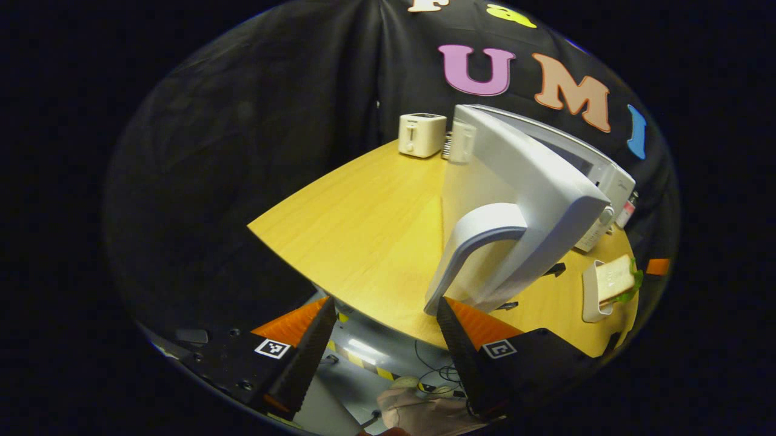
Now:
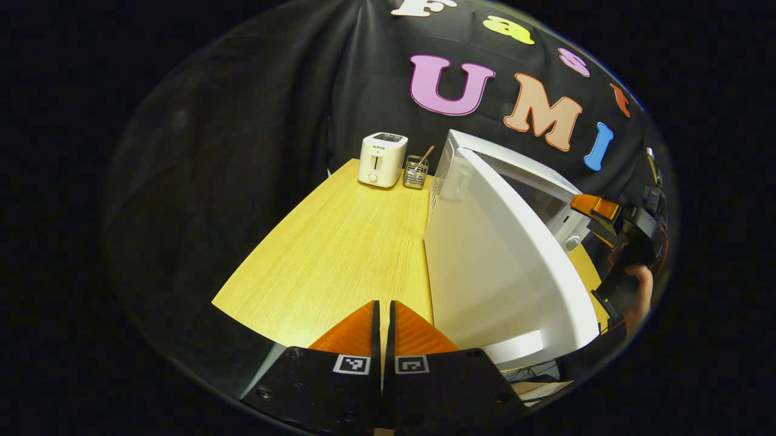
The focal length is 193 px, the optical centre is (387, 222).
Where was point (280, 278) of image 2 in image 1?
[306, 210]
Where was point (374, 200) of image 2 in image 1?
[408, 167]
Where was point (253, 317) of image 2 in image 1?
[273, 233]
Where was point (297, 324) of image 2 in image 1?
[303, 240]
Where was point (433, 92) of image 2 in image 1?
[465, 76]
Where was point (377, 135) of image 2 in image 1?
[417, 114]
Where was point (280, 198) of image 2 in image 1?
[330, 166]
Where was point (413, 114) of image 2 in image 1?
[452, 97]
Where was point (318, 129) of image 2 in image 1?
[368, 113]
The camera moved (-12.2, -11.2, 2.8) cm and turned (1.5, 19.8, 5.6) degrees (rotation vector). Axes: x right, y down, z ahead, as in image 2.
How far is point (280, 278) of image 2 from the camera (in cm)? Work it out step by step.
Match in image 1: (306, 210)
Lens distortion: too large to triangulate
Depth ≈ 29.8 cm
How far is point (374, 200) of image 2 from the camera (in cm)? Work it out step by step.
Match in image 1: (408, 167)
Lens distortion: too large to triangulate
Depth ≈ 56.7 cm
